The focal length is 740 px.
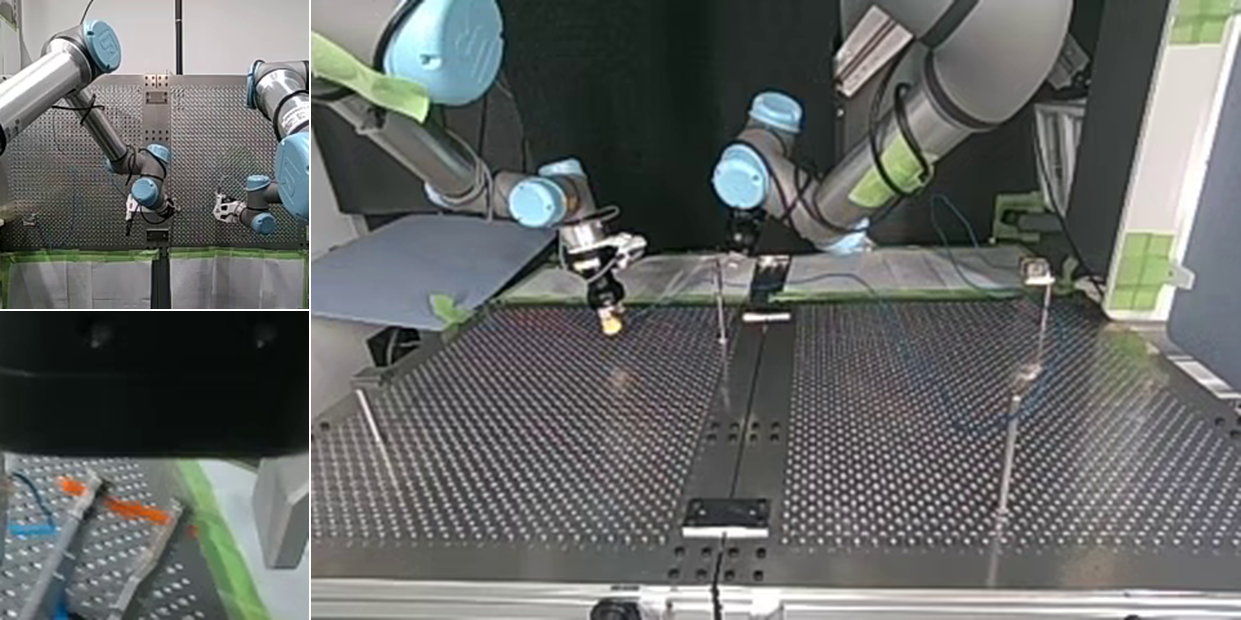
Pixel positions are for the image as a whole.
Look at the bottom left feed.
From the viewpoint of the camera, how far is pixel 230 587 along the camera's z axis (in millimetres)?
570

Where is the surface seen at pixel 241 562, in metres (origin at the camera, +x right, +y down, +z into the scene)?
(0.073, 0.082, 0.625)

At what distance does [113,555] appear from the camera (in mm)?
530

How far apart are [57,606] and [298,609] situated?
1.414 ft

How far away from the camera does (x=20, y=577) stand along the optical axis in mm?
446

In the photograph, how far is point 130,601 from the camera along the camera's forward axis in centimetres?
20.6

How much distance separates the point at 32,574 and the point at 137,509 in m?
0.272

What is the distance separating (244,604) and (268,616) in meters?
0.020

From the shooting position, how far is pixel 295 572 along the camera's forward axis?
677 millimetres

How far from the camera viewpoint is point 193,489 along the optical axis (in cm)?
73.7

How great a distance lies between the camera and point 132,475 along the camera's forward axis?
0.695 metres

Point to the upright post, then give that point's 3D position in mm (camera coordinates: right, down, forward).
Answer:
(49, 570), at (-28, 28, 196)

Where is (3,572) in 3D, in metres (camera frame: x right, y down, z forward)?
(-0.092, 0.066, 0.444)

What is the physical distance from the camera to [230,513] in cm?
72.1
